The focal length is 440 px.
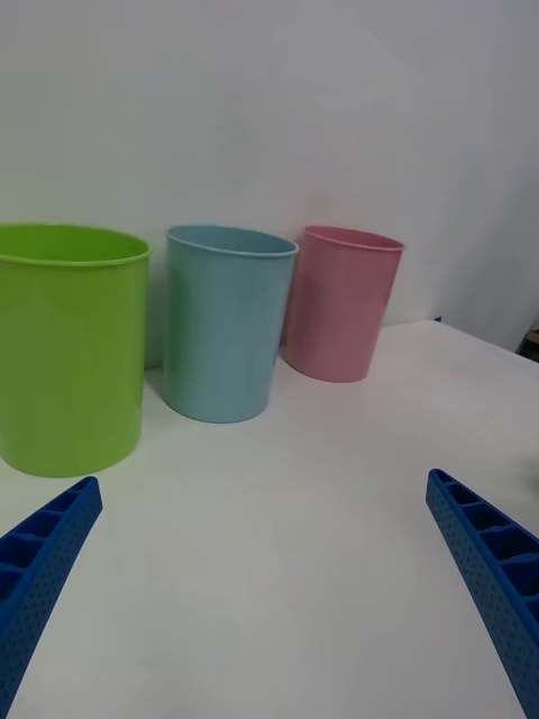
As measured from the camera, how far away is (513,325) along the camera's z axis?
4.605ft

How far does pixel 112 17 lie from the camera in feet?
1.421

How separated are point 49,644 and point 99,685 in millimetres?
45

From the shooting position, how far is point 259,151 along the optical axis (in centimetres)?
59.7

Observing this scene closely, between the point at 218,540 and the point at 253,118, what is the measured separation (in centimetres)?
50.9

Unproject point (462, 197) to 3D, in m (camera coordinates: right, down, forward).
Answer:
(0.408, -0.346, 0.922)

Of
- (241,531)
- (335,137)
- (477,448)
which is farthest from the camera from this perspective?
(335,137)

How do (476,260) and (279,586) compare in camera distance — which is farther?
(476,260)

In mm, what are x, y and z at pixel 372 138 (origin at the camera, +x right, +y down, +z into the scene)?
(167, -358, 704)

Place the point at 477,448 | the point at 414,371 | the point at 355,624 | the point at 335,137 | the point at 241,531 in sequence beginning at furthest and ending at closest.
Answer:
1. the point at 414,371
2. the point at 335,137
3. the point at 477,448
4. the point at 241,531
5. the point at 355,624

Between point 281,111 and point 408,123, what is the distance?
272 mm

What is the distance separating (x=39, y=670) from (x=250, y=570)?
0.157 metres

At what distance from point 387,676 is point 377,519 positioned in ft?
0.471

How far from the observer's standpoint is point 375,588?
36.4 centimetres

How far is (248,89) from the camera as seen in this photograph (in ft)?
1.800

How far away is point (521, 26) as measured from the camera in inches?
31.10

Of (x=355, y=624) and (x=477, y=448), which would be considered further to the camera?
(x=477, y=448)

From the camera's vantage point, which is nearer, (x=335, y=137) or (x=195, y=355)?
(x=195, y=355)

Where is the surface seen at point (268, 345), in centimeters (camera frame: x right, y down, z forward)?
(0.1, -1.9, 51.7)

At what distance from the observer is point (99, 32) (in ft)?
1.422

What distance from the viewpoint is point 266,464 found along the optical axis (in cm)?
48.4

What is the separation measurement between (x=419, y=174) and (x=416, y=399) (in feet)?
1.408

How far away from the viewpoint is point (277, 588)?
0.350 m
